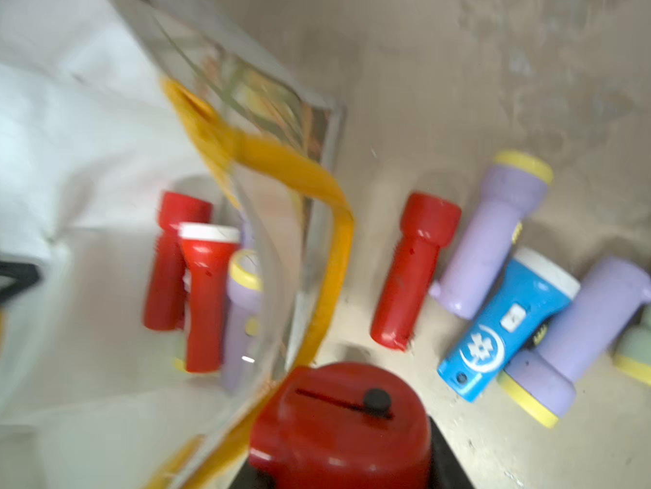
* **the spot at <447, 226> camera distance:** 9.8 inches
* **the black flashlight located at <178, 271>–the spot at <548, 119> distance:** No black flashlight in view
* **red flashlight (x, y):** <341, 432>
